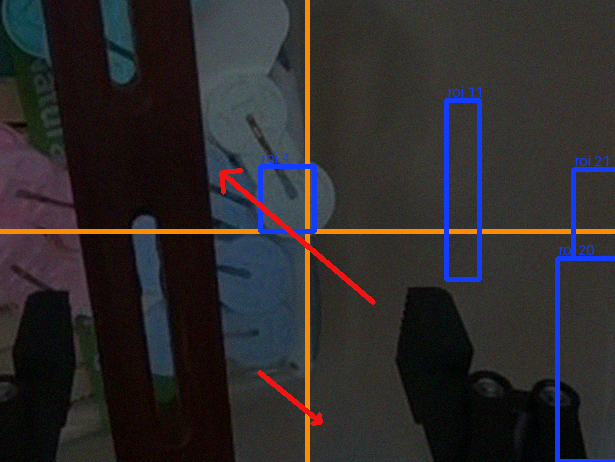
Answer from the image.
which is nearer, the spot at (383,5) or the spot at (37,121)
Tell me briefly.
The spot at (37,121).

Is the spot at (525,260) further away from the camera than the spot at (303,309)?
yes

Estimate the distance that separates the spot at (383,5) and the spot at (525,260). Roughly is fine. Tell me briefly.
That's roughly 5in.

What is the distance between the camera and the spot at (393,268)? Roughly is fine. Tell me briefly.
It's 13in away.

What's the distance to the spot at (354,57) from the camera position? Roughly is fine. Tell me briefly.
The spot at (354,57) sits about 12in away.

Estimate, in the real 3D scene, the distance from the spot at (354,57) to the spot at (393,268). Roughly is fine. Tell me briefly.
The distance is about 3in.

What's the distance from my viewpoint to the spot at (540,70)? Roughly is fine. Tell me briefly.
Close to 13in.

